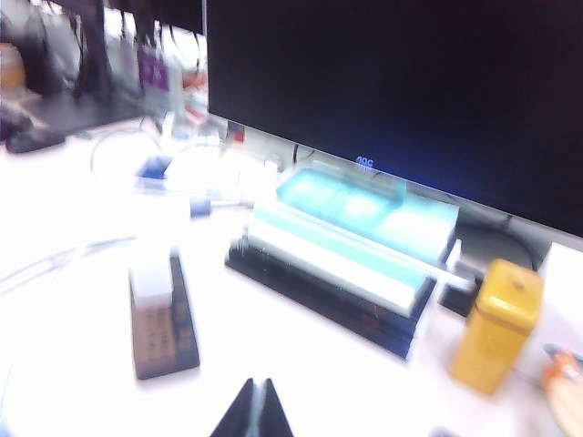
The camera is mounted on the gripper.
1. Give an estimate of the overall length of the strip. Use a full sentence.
The estimated length of the strip is 12.6 centimeters.
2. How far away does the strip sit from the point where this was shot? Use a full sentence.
The estimated depth of the strip from the camera is 49.6 centimeters.
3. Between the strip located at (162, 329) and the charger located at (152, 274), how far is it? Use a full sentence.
As the crow flies, the charger to the strip is 6.7 centimeters.
